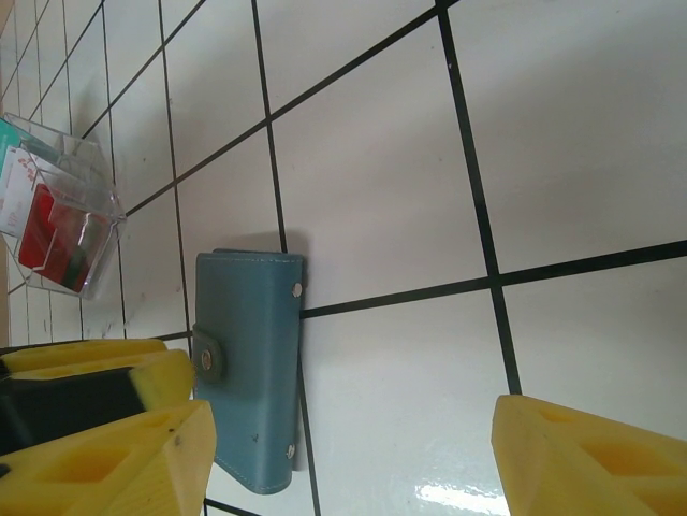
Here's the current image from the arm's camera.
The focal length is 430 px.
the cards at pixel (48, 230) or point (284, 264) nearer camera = point (284, 264)
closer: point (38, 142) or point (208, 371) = point (208, 371)
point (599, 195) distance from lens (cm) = 12
